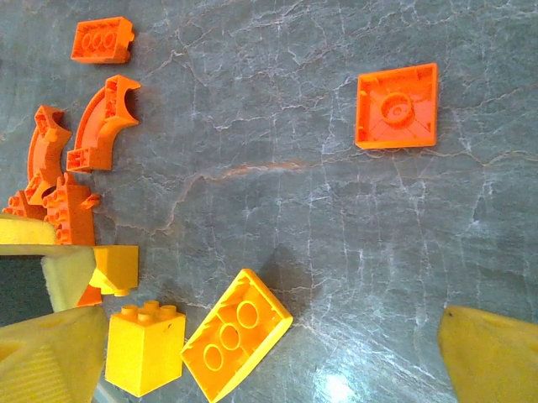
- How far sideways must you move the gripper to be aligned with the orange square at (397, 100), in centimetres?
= 5.3 right
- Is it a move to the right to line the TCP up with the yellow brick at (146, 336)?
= No
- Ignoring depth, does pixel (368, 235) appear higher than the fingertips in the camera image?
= Yes
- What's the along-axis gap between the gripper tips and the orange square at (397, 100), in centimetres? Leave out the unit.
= 7.5
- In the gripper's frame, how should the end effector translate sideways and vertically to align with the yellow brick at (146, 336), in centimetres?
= 7.0 left, 7.6 down
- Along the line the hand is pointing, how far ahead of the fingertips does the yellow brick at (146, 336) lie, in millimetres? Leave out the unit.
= 61
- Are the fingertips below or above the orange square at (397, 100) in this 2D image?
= Below
